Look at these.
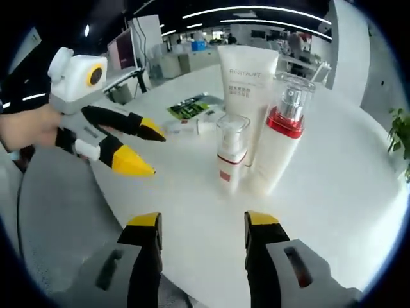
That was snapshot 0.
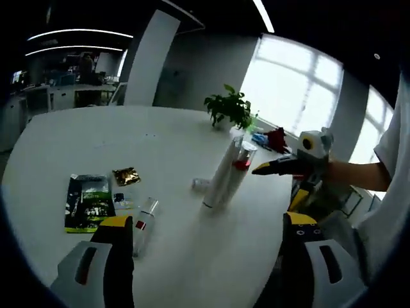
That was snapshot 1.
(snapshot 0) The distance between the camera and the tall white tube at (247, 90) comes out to 12 centimetres.
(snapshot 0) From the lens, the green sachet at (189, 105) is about 41 centimetres away.
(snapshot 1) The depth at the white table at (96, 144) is 35 centimetres.
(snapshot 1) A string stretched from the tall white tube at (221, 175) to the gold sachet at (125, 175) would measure 24 centimetres.
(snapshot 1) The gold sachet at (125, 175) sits 29 centimetres from the camera.
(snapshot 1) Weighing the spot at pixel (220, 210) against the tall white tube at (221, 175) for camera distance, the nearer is the tall white tube at (221, 175).
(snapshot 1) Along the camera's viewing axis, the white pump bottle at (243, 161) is 27 centimetres out.
